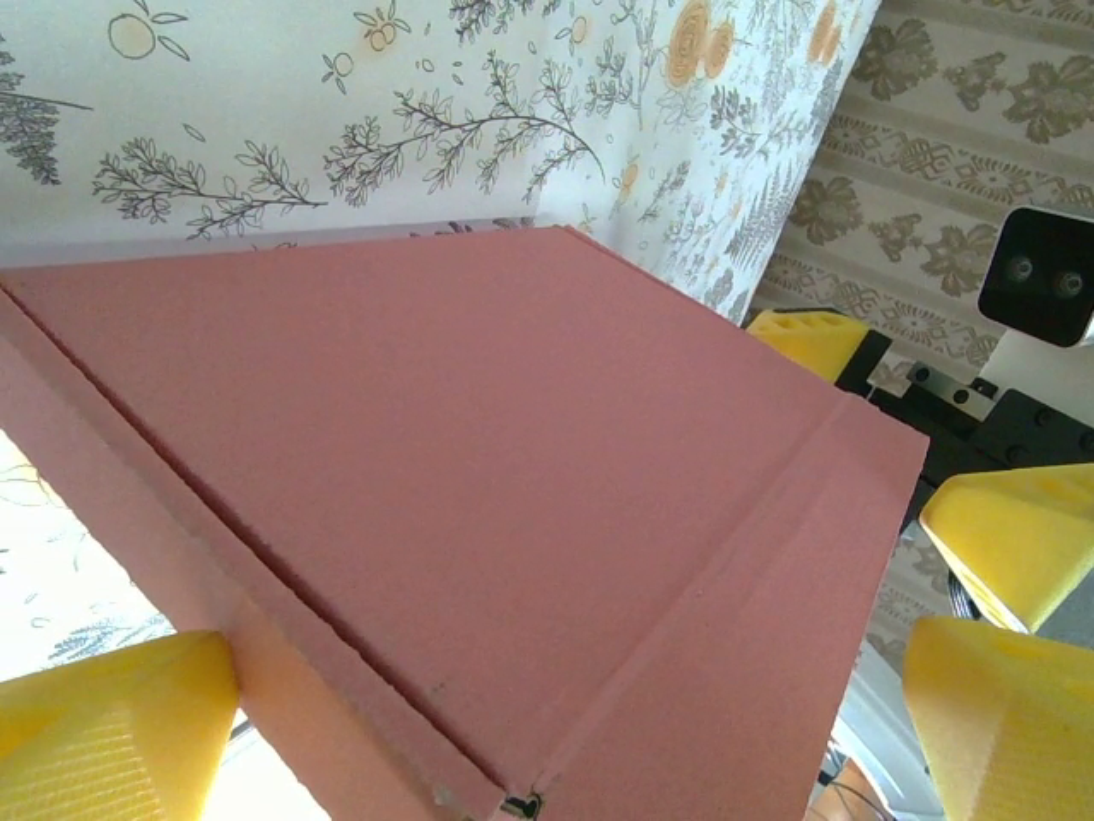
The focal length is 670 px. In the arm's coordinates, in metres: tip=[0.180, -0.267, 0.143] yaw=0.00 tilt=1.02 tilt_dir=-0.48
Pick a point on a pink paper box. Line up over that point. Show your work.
Pink paper box: pixel (518, 529)
Spot straight below the gripper: (565, 655)
Offset right in the picture ≈ 0.015 m, after correcting for the viewing angle (in raw pixels, the point is left of the landing spot)
Offset up in the picture ≈ -0.005 m, after correcting for the viewing angle (in raw pixels, the point is above the landing spot)
Picture right, in the arm's axes = (cos(yaw), sin(yaw)) = (cos(0.00), sin(0.00)) = (1.000, 0.000)
Picture up, in the arm's axes = (-sin(yaw), cos(yaw)) = (0.000, 1.000)
Move = offset right · picture right + offset up · picture up = 0.015 · (1.000, 0.000) + (-0.005) · (0.000, 1.000) = (0.015, -0.005) m
Goal = tip + move = (0.180, -0.267) + (0.015, -0.005) = (0.195, -0.272) m
Distance to move = √(0.015² + (-0.005)²) = 0.016 m
Lined up to begin with (within 0.02 m)? 0.016 < 0.02, so yes
